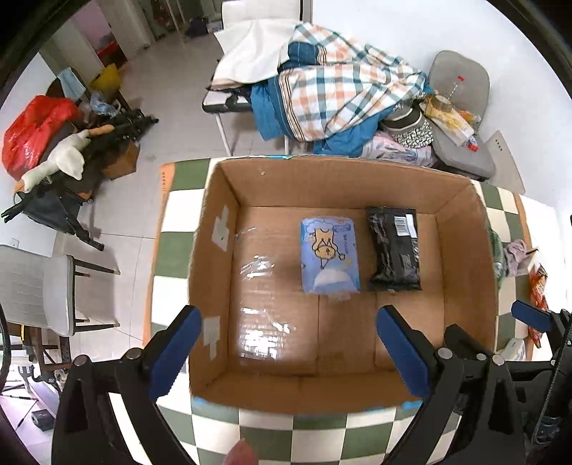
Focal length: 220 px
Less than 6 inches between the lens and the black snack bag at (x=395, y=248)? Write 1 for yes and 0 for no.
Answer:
0
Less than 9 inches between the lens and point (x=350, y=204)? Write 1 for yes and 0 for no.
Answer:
0
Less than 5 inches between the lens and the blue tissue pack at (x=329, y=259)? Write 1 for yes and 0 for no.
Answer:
0
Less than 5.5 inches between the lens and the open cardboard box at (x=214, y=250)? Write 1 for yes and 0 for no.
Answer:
0
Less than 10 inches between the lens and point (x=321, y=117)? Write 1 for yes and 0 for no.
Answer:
0
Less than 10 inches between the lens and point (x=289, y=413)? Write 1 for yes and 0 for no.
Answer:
1
